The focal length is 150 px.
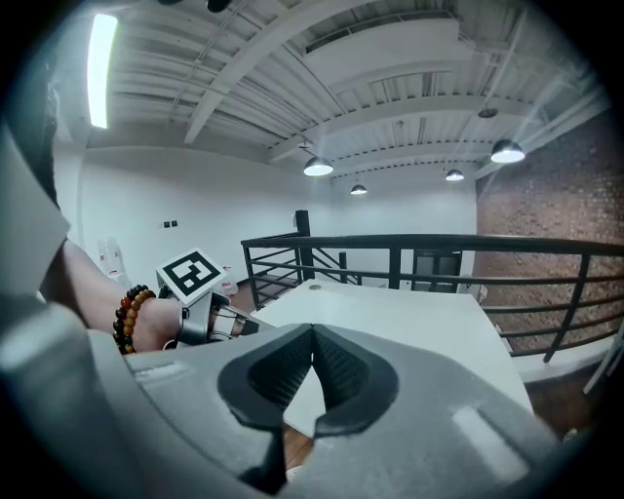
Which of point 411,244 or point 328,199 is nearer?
point 411,244

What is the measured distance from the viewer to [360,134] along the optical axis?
108.89 inches

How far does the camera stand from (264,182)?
3.159 meters

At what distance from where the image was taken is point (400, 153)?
3.242m

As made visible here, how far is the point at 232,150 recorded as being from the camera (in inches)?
93.78

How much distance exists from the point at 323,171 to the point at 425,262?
5.660m

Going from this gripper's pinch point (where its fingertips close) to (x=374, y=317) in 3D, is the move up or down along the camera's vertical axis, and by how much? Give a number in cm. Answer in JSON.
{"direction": "down", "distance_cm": 17.0}

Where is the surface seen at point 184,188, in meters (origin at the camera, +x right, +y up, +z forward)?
(-2.078, 1.032, 1.853)

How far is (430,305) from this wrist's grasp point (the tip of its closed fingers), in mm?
584

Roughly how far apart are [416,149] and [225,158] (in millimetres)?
4614

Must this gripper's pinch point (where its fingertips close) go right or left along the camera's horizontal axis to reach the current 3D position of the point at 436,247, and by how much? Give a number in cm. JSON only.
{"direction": "right", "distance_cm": 64.2}

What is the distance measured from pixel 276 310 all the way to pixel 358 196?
6.154m

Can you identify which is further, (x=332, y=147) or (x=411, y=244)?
(x=332, y=147)

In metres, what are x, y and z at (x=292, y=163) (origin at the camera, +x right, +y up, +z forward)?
(-0.541, 2.537, 3.828)

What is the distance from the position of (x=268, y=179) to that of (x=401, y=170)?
4869mm

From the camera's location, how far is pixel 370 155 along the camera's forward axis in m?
3.661

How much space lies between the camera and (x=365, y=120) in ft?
6.178

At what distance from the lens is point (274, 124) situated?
7.161 ft

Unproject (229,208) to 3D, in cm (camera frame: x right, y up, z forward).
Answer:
(-158.9, 84.2, 256.7)

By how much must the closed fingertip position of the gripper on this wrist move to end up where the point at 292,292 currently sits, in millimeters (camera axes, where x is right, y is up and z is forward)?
(-89, -147, 585)

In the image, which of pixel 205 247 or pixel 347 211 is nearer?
pixel 205 247

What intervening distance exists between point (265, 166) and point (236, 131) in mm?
1062

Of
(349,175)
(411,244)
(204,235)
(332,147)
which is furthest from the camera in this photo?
(349,175)

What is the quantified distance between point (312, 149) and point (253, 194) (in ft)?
6.493

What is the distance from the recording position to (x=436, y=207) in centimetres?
435.5

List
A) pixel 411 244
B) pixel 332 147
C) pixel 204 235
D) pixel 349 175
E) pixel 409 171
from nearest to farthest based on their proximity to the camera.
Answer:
1. pixel 411 244
2. pixel 204 235
3. pixel 332 147
4. pixel 409 171
5. pixel 349 175

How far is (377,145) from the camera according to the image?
10.649 feet
